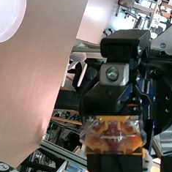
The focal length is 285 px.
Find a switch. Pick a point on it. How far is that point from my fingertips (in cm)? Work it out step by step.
Where the fingertips would meet: pixel (78, 162), depth ≈ 16.4 cm
Switch: pixel (112, 151), depth ≈ 15.9 cm
Ahead = object depth - fingertip depth = 15.9 - 16.4 = -0.5 cm
Right of the fingertips ≈ 2.0 cm
Down from the fingertips ≈ -0.8 cm
Straight-line distance = sqrt(ahead^2 + right^2 + down^2) = sqrt((-0.5)^2 + 2.0^2 + (-0.8)^2) = 2.2 cm
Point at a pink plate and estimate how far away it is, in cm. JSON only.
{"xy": [4, 9], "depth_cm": 82.4}
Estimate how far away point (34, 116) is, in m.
1.388
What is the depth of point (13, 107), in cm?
112.3
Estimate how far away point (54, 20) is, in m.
1.211
